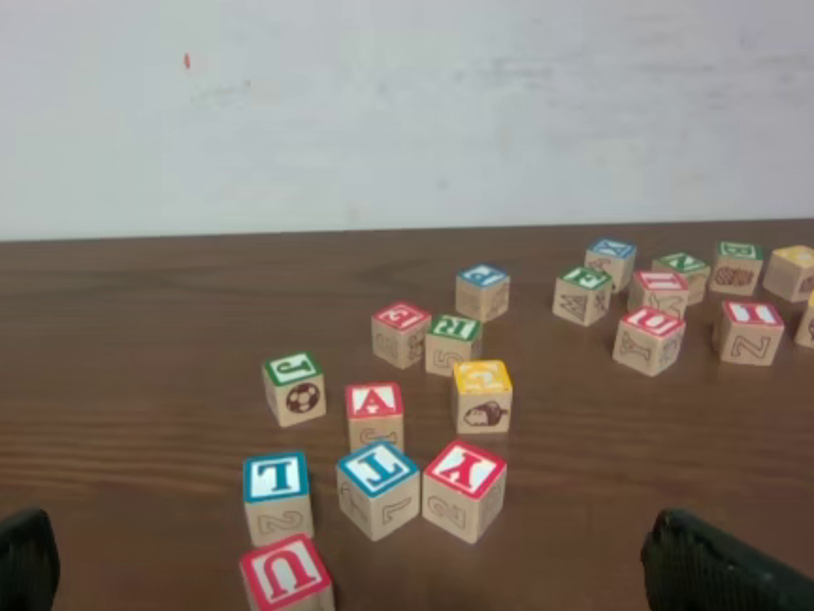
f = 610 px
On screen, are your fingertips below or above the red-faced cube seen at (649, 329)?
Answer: below
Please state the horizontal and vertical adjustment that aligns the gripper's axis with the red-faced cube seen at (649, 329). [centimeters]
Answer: 18.9 right, 9.5 down
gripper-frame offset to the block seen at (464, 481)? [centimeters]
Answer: 5.5 right, 11.5 down, 15.1 forward
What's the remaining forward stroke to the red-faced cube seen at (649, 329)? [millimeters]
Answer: 271
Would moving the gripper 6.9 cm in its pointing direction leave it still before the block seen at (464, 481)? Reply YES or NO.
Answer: YES
